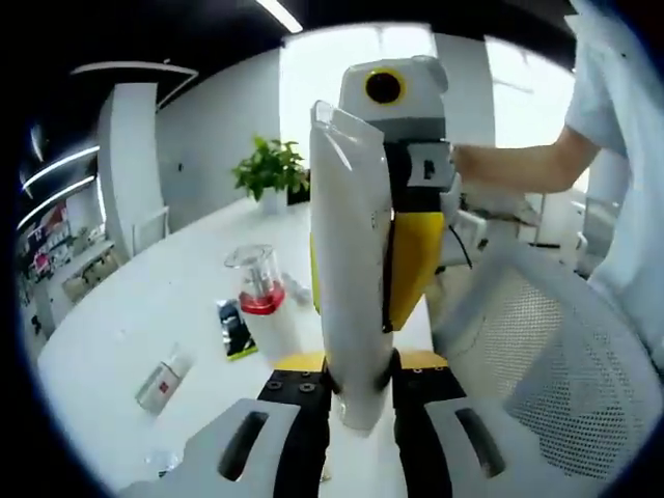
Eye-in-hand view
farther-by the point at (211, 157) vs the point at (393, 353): 2.0 m.
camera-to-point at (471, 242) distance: 1.4 m.
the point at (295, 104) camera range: 1.9 m.
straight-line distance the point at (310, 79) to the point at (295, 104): 0.3 m.
